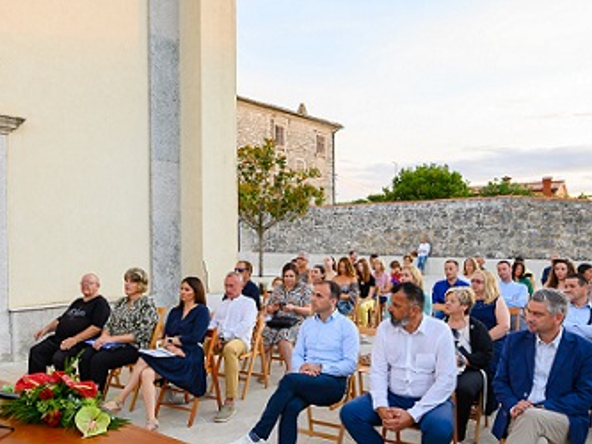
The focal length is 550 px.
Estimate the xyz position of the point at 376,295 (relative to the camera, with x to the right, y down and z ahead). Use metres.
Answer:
(1.37, 1.34, 9.84)

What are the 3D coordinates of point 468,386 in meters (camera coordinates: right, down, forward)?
(1.21, 1.19, 3.98)

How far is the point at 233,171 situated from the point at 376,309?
10.2 ft

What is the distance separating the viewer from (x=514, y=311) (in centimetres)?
693

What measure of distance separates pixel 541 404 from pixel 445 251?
16355 millimetres

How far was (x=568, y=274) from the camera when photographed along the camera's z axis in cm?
685

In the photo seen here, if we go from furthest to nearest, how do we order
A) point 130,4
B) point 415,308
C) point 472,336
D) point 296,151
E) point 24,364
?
point 296,151, point 130,4, point 24,364, point 472,336, point 415,308

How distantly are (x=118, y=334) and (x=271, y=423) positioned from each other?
1999mm

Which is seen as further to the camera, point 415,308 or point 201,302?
point 201,302

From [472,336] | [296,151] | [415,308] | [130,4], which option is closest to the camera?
[415,308]

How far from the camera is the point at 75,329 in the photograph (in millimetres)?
5023

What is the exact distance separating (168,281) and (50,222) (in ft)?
6.35

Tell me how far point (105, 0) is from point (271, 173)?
1205cm

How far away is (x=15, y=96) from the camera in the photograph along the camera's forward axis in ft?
20.9

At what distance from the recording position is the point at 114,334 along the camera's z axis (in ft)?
16.4

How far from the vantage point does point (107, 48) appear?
7.37m

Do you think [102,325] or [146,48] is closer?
[102,325]

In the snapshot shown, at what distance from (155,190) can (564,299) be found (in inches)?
224

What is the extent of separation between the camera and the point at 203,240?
7874 mm

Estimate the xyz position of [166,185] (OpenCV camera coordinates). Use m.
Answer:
(-1.90, -0.51, 7.90)

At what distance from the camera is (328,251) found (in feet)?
76.4

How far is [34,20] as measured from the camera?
21.7 feet

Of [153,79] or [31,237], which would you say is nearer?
[31,237]
